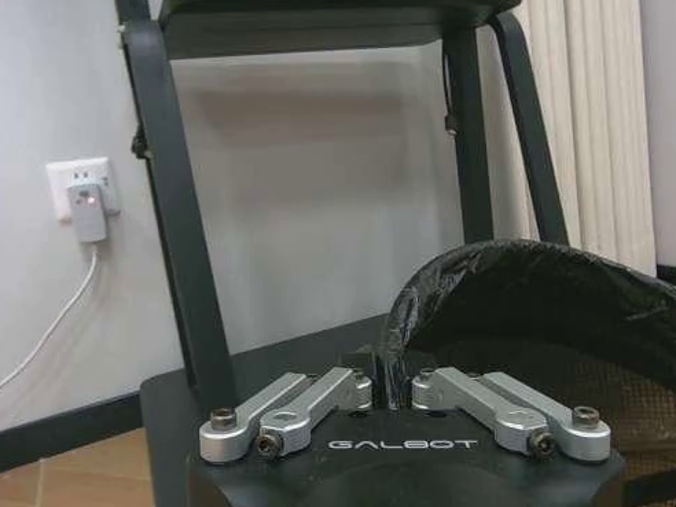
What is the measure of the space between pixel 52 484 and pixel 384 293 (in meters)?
0.612

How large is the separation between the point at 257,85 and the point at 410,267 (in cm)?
44.6

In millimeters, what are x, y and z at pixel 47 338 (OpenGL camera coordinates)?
(-431, -126, -817)

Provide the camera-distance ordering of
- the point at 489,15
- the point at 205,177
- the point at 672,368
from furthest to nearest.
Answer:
the point at 205,177
the point at 489,15
the point at 672,368

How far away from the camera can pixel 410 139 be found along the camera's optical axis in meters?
1.031

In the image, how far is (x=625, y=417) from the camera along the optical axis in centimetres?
29.1

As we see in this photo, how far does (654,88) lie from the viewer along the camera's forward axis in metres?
1.082

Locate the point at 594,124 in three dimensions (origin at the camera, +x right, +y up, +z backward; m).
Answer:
(0.496, 0.250, -1.018)

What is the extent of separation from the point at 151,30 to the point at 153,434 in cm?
48.3

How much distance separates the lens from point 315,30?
724mm

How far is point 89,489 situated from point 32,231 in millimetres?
369

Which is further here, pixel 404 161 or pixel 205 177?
pixel 404 161

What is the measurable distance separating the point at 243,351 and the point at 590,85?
811mm

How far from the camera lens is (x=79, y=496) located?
727mm

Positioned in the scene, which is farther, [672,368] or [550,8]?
[550,8]

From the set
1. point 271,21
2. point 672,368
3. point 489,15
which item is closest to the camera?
point 672,368

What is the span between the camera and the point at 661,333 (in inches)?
11.07

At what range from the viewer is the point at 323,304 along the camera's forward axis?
100.3 centimetres

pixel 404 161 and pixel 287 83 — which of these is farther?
pixel 404 161

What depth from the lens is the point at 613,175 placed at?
105.3 centimetres

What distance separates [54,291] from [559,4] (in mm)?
980

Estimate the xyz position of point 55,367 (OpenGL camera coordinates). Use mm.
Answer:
(-425, -172, -832)

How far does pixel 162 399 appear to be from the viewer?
2.559 feet
